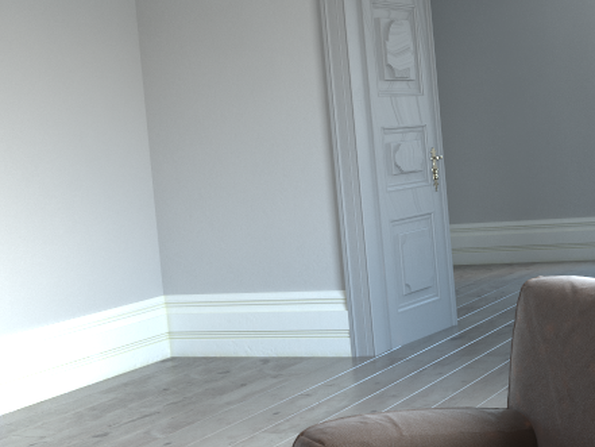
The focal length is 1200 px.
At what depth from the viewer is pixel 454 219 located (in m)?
10.4

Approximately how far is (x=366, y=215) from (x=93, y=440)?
202 centimetres

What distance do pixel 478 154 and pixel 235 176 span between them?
403 cm

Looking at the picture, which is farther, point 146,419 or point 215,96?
point 215,96

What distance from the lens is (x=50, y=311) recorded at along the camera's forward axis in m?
6.19

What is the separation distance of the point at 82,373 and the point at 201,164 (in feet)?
4.43

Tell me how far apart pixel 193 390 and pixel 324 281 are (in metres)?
1.02

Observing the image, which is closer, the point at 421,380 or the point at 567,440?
the point at 567,440

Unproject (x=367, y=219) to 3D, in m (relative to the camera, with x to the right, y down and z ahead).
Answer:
(0.38, -0.02, 6.37)

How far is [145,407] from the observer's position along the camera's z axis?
5642mm

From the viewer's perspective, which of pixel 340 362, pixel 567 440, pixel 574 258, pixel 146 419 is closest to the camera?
pixel 567 440

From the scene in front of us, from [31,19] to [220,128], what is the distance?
120 cm

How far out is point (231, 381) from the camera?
239 inches

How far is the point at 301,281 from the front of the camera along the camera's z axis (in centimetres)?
658

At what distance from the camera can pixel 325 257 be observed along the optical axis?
21.3 feet

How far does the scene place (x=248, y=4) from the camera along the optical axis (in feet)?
21.5

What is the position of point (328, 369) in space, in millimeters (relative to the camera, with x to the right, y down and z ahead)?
(161, 744, 6133)

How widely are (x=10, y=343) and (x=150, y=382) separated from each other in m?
0.76

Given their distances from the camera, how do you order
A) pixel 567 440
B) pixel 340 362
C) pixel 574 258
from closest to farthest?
1. pixel 567 440
2. pixel 340 362
3. pixel 574 258

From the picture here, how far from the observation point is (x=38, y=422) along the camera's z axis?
18.2 ft

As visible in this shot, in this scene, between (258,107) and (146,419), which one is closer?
(146,419)

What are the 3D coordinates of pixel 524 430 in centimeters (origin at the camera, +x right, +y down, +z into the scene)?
(49, 45, 260)

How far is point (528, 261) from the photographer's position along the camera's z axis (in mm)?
10087
